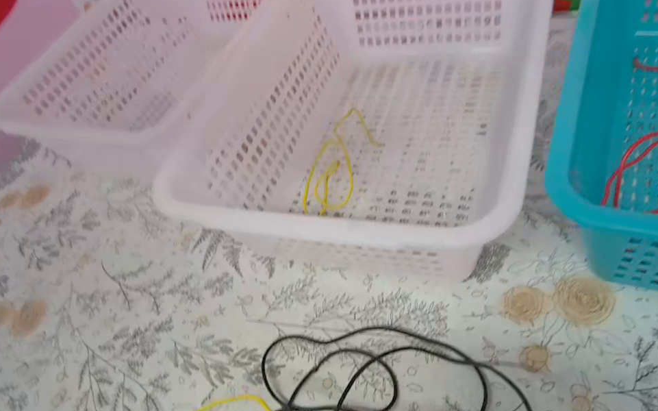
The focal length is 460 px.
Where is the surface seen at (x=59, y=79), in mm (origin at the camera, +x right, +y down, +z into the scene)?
(-305, -132, 573)

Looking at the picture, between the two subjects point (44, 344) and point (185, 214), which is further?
point (44, 344)

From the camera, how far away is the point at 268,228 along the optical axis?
29.3cm

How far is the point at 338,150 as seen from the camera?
1.549 ft

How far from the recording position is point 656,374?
10.28 inches

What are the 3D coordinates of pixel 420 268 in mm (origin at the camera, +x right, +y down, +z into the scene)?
(67, 43, 324)

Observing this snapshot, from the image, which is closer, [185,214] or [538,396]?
[538,396]

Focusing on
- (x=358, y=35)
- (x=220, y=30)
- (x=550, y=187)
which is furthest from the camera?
(x=220, y=30)

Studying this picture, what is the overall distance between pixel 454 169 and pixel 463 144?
0.095ft

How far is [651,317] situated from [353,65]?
396 mm

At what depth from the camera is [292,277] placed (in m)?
0.40

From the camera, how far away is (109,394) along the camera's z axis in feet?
1.25

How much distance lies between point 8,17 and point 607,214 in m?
0.81

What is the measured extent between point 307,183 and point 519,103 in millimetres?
220

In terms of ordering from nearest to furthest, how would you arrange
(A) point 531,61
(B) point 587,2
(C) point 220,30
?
(A) point 531,61 < (B) point 587,2 < (C) point 220,30

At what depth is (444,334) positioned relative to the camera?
32.2 cm

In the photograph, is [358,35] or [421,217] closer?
[421,217]

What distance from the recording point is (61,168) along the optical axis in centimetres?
61.8

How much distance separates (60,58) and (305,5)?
293 millimetres

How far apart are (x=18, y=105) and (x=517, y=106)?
517mm

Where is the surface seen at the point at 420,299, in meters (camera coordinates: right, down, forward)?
(0.072, 0.069, 0.345)

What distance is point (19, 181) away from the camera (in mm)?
629

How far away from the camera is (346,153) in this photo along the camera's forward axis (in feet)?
1.51
